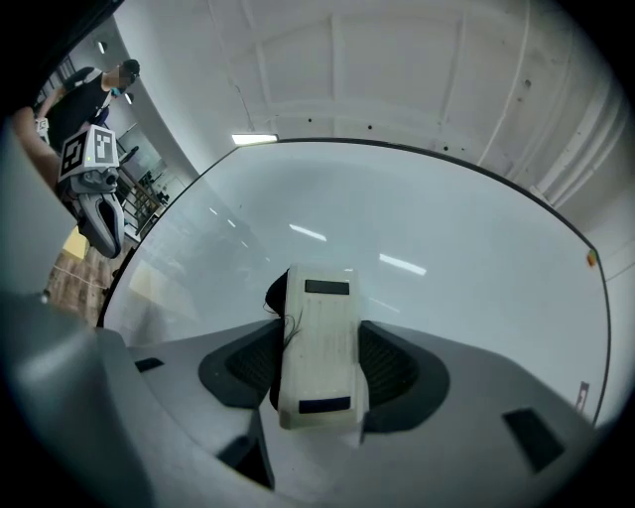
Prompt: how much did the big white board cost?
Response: i can't tell what the board cost from a photo.

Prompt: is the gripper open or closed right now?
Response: closed around an object

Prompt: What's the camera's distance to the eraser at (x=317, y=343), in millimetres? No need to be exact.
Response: 83

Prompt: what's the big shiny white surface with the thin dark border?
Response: it looks like a whiteboard.

